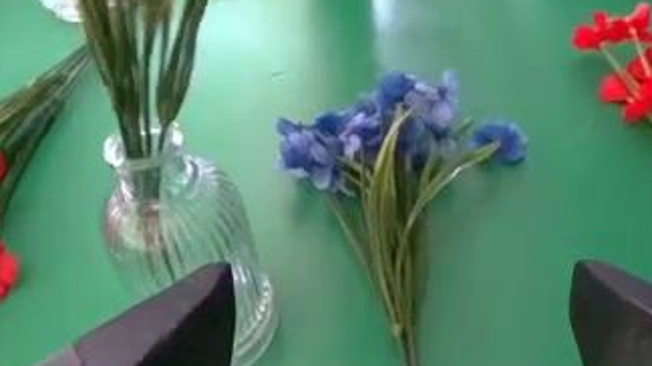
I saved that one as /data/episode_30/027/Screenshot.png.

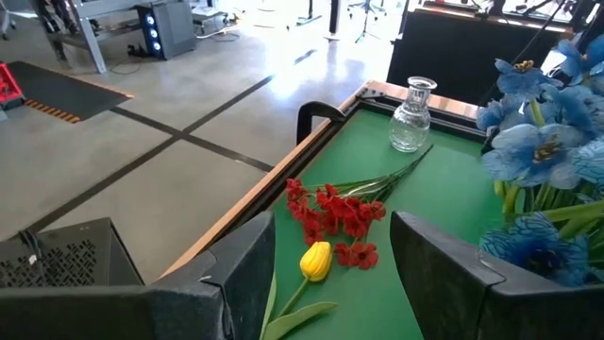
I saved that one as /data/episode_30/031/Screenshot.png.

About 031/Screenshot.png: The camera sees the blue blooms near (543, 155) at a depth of 0.116 m.
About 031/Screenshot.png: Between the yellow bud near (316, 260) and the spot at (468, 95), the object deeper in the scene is the spot at (468, 95).
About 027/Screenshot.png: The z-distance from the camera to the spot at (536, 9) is 0.519 m.
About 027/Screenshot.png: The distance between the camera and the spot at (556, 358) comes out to 0.305 m.
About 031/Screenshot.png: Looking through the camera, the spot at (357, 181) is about 0.486 m away.
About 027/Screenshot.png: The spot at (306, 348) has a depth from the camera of 0.324 m.
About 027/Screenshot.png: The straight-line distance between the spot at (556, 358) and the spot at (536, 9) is 0.315 m.
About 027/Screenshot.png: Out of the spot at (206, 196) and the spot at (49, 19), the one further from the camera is the spot at (49, 19).
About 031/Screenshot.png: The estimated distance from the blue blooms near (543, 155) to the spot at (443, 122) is 0.619 m.
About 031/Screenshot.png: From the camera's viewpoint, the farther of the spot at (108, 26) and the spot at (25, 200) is the spot at (108, 26).
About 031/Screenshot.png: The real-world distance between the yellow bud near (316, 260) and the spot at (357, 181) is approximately 0.162 m.
